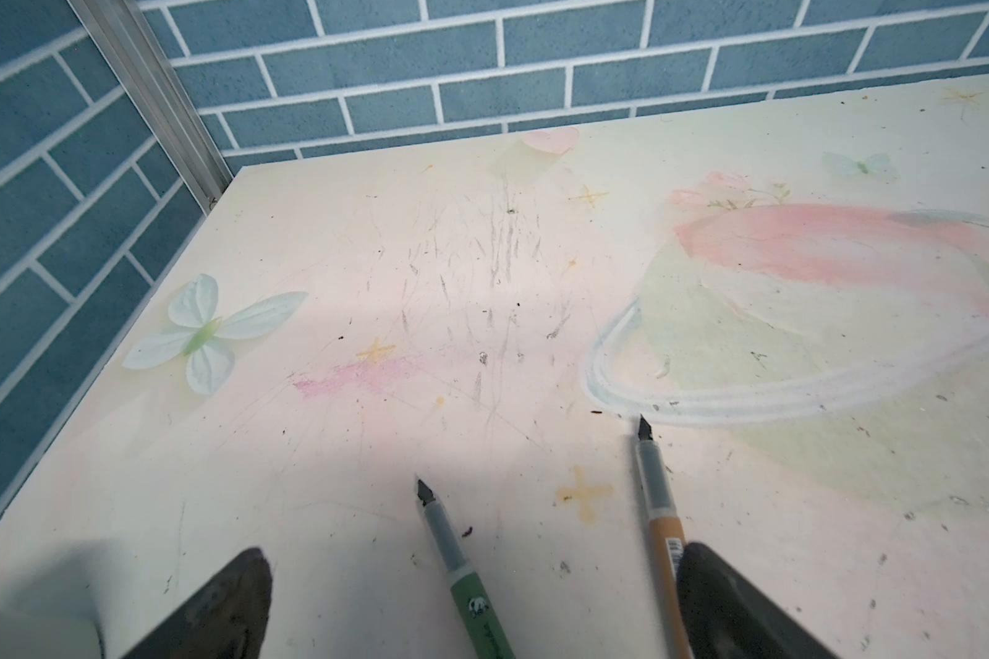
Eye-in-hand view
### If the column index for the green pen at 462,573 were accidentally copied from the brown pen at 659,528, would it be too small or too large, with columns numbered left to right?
too large

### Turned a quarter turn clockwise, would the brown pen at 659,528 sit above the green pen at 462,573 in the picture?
no

